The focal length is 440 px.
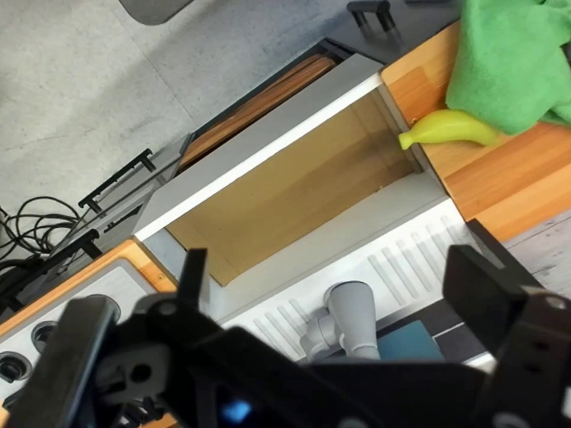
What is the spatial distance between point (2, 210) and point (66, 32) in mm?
496

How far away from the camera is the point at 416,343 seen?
49.7 cm

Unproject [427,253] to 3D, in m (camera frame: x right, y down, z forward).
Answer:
(0.166, 0.047, 0.526)

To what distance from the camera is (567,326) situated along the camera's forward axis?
0.102 m

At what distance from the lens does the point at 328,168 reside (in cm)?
58.1

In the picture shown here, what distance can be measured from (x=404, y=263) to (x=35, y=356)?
0.490 metres

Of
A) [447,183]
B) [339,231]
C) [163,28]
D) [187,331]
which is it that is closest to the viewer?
[187,331]

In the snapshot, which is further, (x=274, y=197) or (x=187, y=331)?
(x=274, y=197)

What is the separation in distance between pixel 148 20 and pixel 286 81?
0.482 m

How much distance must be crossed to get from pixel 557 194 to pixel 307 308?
308 millimetres

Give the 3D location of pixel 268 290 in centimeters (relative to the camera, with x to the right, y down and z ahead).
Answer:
(-2.3, 10.0, 56.7)

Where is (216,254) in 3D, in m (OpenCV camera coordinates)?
(-0.101, 0.058, 0.627)

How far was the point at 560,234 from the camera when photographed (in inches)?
19.17

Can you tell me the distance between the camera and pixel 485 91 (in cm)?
38.0

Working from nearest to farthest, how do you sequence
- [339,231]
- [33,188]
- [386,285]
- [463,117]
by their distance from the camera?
[463,117] → [386,285] → [339,231] → [33,188]

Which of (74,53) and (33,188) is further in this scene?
(33,188)

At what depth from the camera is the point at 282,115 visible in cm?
54.1

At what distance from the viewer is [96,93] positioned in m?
0.985

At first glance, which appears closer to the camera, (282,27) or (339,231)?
(339,231)

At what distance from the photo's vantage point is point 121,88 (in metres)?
0.985

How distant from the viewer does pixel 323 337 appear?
50.9 centimetres

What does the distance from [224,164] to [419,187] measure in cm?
24.3

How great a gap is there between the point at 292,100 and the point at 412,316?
0.314 meters
